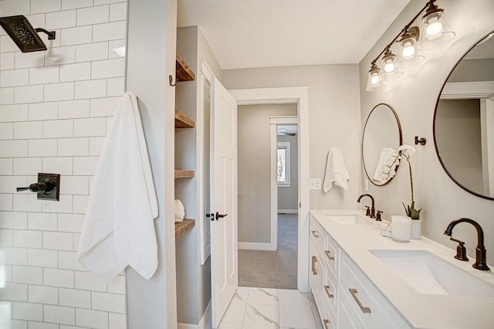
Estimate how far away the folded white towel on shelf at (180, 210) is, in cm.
146.2
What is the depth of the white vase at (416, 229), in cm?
130.1
